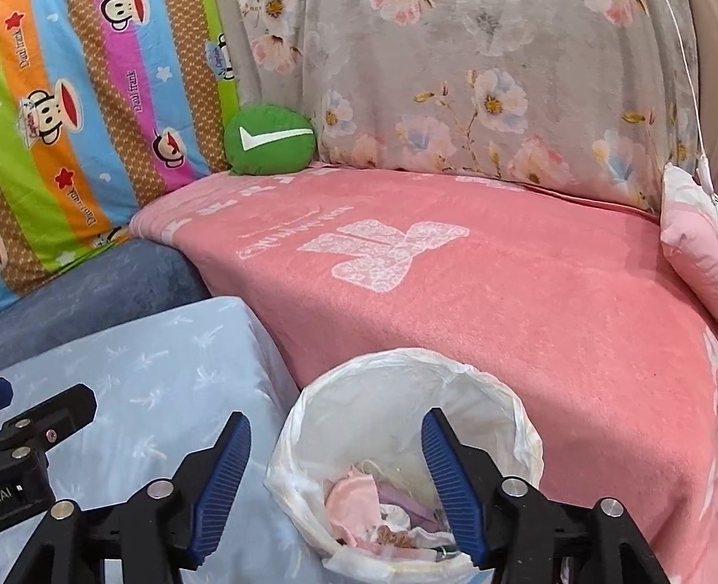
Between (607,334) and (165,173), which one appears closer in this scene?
(607,334)

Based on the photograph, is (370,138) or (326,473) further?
(370,138)

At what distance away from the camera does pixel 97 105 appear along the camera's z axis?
74.5 centimetres

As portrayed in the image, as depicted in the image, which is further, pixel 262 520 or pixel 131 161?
pixel 131 161

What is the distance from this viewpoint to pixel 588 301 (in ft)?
1.34

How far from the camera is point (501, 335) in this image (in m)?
0.38

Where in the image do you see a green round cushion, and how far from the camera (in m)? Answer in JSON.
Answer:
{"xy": [269, 140], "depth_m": 1.198}

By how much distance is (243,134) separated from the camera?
1.19 metres

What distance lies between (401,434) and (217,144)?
1226 millimetres

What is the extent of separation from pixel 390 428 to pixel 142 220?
1013mm

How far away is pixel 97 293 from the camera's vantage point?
2.283 feet

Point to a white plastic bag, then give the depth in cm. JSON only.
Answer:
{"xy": [409, 407], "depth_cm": 41.7}

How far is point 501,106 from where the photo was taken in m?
0.77

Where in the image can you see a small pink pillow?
[717,269]

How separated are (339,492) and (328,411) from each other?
0.12m

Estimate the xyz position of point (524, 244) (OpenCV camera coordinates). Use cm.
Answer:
(28.4, -8.7, 56.2)

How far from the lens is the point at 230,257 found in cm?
63.7

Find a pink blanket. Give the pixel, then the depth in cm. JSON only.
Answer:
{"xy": [506, 304], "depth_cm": 42.6}

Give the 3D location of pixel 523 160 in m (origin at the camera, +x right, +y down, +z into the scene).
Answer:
(0.436, -0.357, 0.824)

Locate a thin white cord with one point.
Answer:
(706, 177)

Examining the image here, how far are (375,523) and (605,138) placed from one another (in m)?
0.91

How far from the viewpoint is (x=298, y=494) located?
0.25 metres
